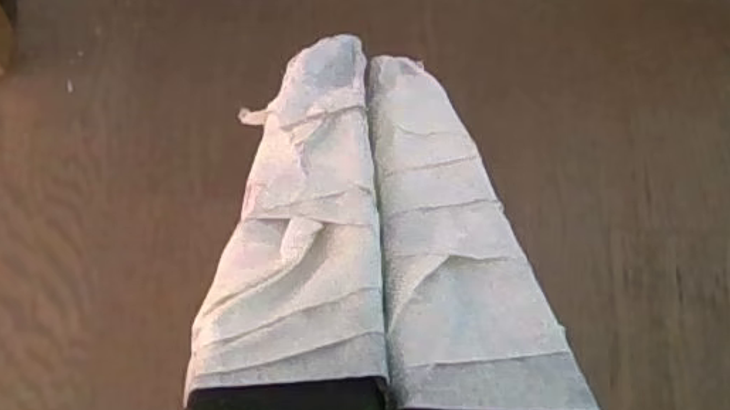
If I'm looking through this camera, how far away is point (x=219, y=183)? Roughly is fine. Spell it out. seventy-seven centimetres
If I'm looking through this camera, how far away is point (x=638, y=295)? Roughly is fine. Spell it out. seventy-seven centimetres
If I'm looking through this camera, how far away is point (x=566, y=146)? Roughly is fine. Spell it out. eighty centimetres
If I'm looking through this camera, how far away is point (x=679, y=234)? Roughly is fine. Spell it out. seventy-eight centimetres
